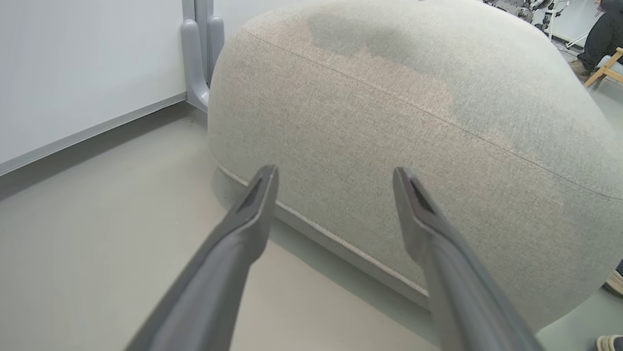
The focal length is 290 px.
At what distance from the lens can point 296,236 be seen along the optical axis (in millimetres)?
531

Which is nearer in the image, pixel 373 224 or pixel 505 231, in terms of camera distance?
pixel 505 231

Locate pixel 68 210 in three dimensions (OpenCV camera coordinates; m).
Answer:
(-0.398, 0.058, 0.482)

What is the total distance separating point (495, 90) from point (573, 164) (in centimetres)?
10.6

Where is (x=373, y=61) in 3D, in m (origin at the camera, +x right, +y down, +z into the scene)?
(0.071, -0.129, 0.313)

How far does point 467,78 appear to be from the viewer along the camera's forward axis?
12.10 inches

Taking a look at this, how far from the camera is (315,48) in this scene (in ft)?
1.07

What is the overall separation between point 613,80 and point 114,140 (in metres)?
2.72

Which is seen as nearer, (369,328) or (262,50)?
(262,50)

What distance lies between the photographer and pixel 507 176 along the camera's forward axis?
0.872 feet

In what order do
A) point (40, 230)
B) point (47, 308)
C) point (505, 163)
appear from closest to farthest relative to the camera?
point (505, 163) < point (47, 308) < point (40, 230)

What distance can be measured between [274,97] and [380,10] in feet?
0.73

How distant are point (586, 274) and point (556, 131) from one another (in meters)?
0.15

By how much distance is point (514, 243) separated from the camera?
27.9 centimetres

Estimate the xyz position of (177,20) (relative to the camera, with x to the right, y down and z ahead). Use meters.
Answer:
(-0.258, -0.300, 0.544)

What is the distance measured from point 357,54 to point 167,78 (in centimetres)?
45.2

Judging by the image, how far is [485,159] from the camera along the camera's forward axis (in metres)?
0.27

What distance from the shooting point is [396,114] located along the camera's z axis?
11.46 inches

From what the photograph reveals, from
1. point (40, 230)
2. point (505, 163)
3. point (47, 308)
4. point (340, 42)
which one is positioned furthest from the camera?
point (40, 230)

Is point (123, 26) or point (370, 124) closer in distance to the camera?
point (370, 124)

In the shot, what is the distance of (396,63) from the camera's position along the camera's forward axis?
12.24 inches

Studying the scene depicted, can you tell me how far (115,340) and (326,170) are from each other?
0.34 m

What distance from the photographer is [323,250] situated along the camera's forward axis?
0.52 m
